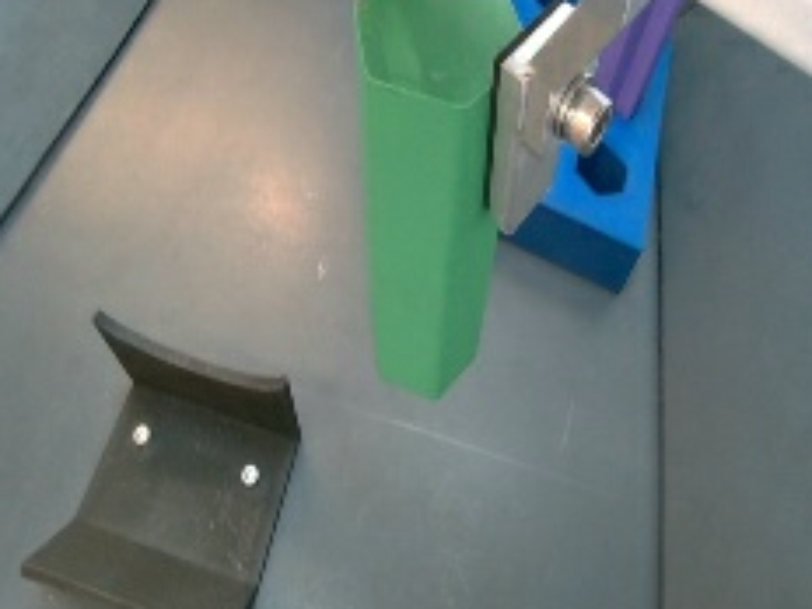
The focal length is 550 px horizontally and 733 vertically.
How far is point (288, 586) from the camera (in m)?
0.335
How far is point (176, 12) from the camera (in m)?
0.540
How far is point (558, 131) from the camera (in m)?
0.112
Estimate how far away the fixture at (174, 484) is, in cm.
35.1
